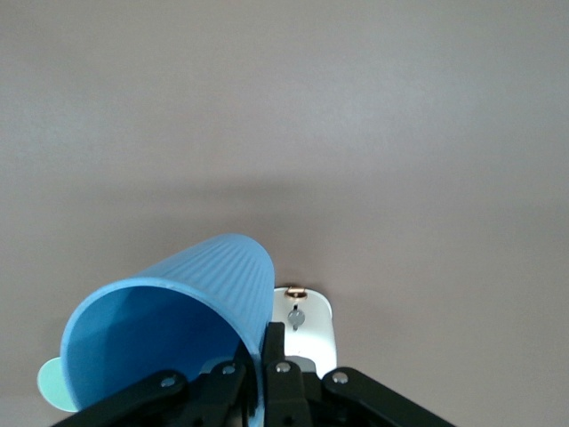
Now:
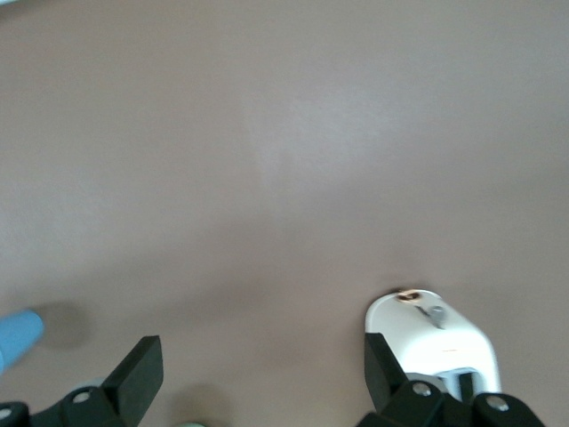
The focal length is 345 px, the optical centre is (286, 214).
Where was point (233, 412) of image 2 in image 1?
hidden
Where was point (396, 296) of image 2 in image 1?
[286, 291]
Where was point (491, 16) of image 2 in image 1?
[453, 48]
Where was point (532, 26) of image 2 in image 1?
[491, 70]
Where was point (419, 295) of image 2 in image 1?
[305, 296]
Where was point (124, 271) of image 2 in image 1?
[52, 200]
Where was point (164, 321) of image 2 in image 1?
[79, 254]
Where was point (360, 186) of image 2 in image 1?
[282, 181]
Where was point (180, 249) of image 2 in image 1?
[104, 193]
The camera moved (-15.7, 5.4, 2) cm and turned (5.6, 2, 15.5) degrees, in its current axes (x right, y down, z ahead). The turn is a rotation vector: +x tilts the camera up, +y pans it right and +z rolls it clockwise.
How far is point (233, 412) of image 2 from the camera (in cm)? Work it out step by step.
Same point in image 1: hidden, so can't triangulate
Depth ≈ 61.7 cm
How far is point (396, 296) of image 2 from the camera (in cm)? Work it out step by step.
Same point in image 1: (286, 291)
Lens distortion: small
Corrected for the turn = (286, 291) rotated by (-5.6, -2, -15.5) degrees = (300, 326)
Shift in x = 300 - 396 = -96 px
Pixels from centre = 300 - 286 = 14 px
Depth = (focal length * move right - pixels from centre * move ahead) / shift = (345 * (-15.7) - 14 * 2) / (-96) = (-5416.5 - 28) / (-96) = -5444.5 / (-96) = 56.7 cm
